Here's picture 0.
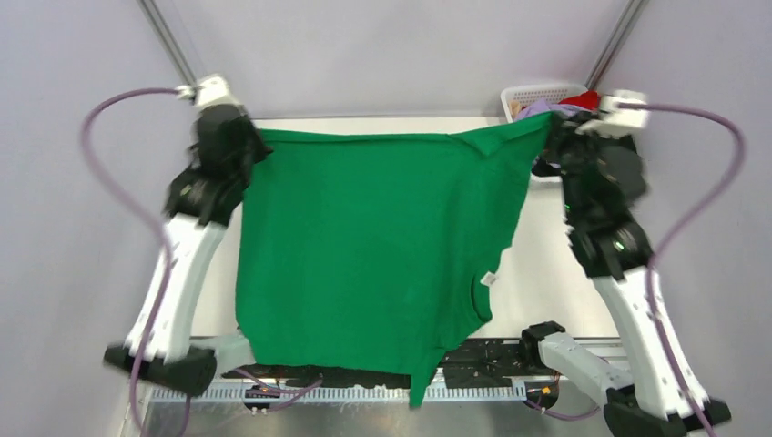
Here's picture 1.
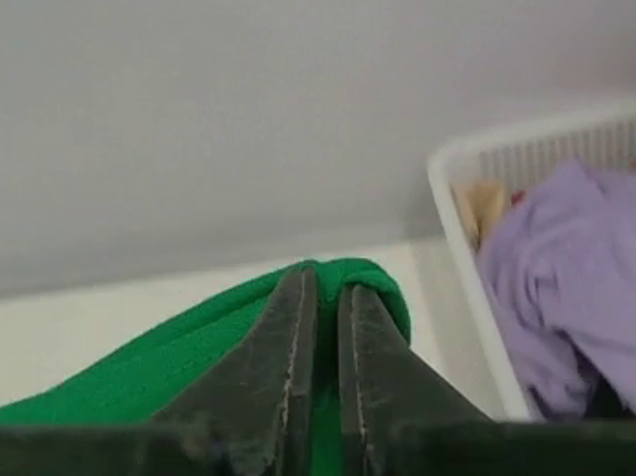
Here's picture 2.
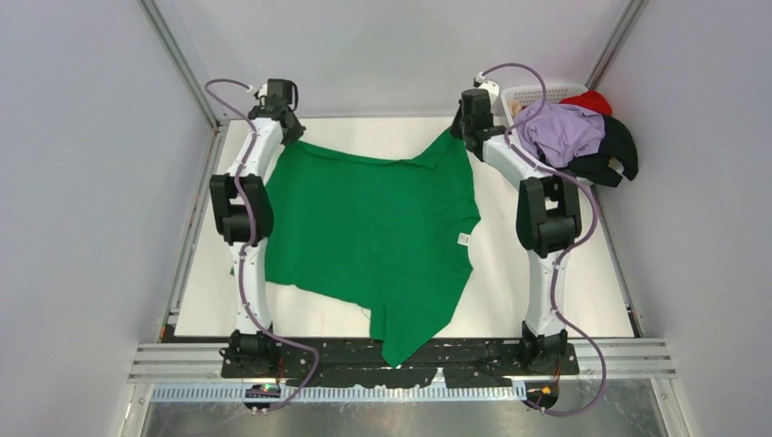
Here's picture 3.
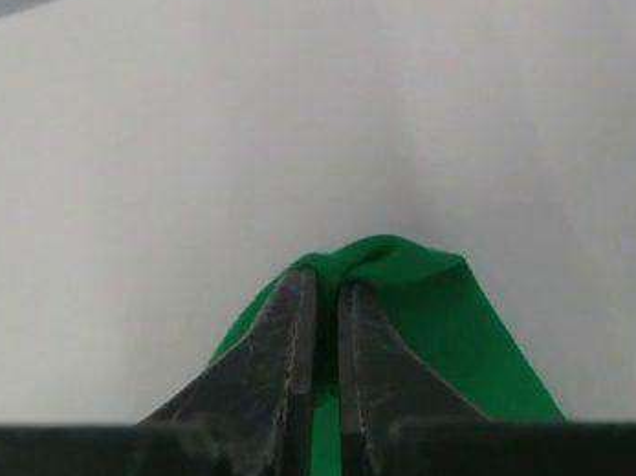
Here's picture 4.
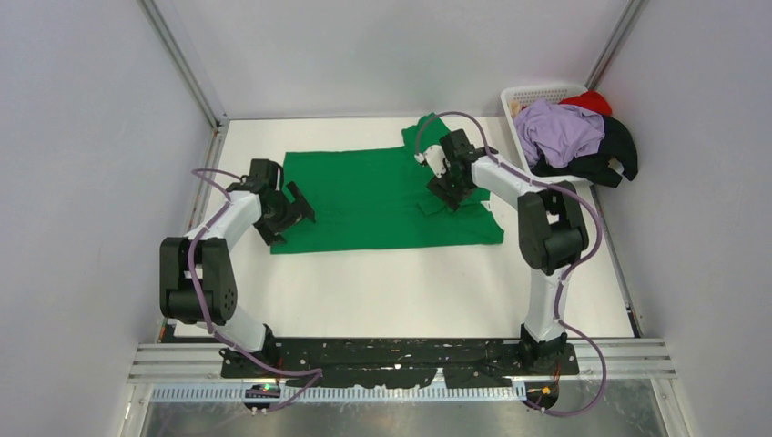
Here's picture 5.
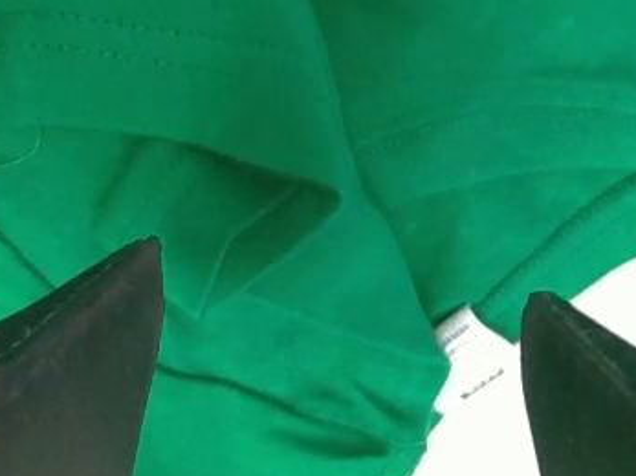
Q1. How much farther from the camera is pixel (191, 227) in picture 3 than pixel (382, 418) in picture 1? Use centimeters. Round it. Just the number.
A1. 21

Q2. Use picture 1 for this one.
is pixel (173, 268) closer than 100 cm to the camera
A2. yep

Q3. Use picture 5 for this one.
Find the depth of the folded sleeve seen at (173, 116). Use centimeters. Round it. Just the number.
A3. 17

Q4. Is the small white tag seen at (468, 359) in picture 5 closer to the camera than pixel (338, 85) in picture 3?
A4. yep

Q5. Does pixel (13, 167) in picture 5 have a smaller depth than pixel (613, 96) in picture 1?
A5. yep

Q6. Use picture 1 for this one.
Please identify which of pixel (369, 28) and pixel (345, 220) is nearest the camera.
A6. pixel (369, 28)

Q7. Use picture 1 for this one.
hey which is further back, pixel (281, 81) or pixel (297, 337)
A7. pixel (281, 81)

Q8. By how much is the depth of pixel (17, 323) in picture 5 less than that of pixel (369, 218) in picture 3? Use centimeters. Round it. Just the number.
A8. 16

